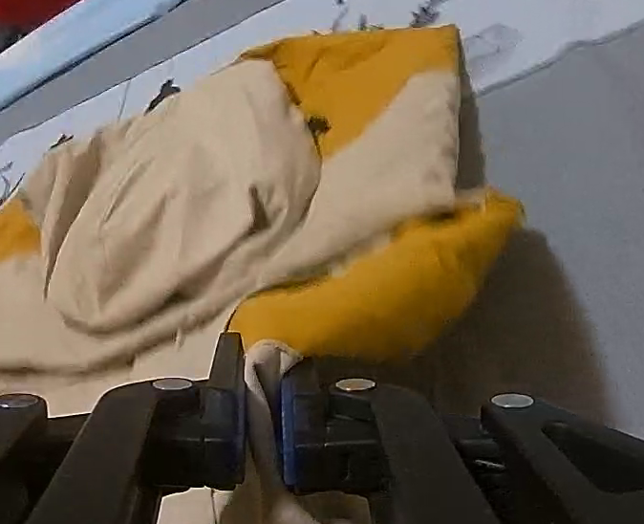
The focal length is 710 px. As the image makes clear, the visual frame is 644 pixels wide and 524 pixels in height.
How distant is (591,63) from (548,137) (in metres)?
0.085

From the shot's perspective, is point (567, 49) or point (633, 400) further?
point (567, 49)

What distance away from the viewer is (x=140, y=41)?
98.3 centimetres

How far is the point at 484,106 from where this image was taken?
1.879ft

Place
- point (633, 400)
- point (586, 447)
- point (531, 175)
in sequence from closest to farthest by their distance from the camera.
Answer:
point (586, 447)
point (633, 400)
point (531, 175)

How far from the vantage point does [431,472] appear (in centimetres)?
7.7

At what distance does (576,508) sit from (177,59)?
0.899m

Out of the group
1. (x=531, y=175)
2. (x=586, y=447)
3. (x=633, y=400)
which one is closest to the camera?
(x=586, y=447)

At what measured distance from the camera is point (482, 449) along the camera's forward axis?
86 millimetres

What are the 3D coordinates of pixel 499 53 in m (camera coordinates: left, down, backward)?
(-0.160, -0.182, -0.605)

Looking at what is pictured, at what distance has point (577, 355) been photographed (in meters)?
0.413

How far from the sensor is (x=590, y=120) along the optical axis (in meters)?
0.510

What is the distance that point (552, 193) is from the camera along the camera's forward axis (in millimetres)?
491

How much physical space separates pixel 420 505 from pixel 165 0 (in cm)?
105.5

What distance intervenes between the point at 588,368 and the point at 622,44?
0.289 meters

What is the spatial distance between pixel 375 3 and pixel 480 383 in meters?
0.478

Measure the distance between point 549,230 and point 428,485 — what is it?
427 millimetres

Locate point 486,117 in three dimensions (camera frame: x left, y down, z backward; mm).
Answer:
(-135, -115, -565)

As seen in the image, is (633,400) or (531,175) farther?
(531,175)

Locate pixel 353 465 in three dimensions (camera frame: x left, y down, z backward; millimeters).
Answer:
(-4, 27, -94)

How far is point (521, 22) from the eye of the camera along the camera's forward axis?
61.4cm

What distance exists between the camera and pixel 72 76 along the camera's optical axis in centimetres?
103.0
